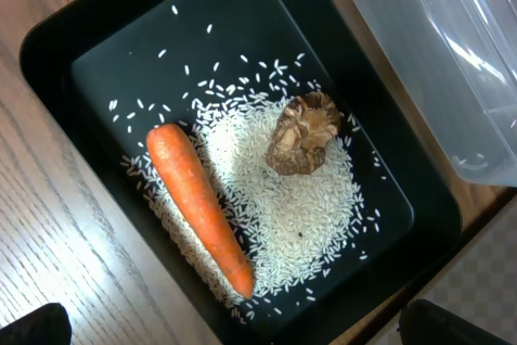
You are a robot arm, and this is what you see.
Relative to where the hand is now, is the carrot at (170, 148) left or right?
left
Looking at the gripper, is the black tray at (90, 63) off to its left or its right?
left
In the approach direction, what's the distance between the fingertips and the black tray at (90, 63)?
191 millimeters
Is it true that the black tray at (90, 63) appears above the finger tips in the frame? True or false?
true
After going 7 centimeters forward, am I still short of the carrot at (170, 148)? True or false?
true
